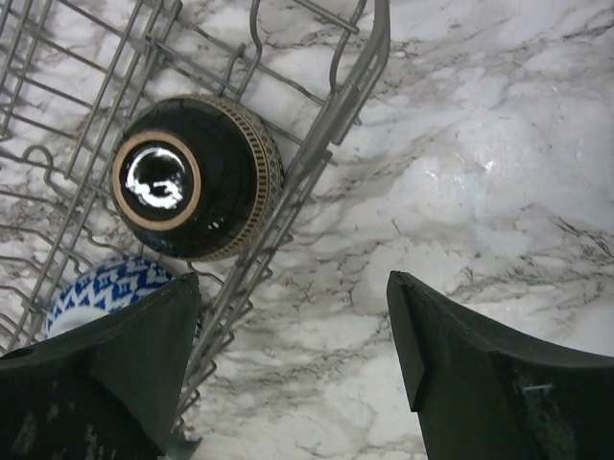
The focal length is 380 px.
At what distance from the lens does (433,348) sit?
102 millimetres

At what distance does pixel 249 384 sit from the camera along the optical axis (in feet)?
0.966

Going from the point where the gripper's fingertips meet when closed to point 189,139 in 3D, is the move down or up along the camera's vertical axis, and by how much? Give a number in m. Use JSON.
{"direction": "up", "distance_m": 0.070}

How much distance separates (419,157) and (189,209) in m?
0.148

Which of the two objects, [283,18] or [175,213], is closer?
[175,213]

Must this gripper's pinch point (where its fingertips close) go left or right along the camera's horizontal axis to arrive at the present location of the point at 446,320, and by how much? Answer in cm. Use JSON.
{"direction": "right", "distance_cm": 4.0}

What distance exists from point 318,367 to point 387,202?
13.2cm

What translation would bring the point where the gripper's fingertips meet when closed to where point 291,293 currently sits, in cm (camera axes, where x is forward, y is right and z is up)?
(12.8, -0.8, -2.5)

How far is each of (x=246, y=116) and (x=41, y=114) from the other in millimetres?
191

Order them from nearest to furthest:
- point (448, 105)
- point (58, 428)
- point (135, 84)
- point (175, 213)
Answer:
1. point (58, 428)
2. point (175, 213)
3. point (448, 105)
4. point (135, 84)

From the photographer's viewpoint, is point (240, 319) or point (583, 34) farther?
point (240, 319)

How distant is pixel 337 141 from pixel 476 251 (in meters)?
0.118

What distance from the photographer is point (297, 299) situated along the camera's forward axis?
276 mm

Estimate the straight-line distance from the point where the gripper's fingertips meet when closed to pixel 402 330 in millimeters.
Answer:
44

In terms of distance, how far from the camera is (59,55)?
28.8cm

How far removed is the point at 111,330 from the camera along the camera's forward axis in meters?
0.091

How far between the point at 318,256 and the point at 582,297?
0.173 m

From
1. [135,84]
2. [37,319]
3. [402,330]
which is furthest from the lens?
[37,319]

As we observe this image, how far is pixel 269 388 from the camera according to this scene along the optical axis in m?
0.291

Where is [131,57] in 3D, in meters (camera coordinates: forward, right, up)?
(0.277, -0.133, 0.130)

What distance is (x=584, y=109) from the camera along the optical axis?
22.3 cm

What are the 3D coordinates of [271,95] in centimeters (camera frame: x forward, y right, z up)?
(26.0, -2.7, 9.5)

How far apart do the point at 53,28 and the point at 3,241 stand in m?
0.183

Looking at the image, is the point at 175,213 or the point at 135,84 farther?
the point at 135,84

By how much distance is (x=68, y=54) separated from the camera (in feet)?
0.940

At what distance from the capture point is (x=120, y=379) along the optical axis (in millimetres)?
88

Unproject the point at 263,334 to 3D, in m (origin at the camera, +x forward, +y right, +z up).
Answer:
(0.286, -0.035, -0.078)
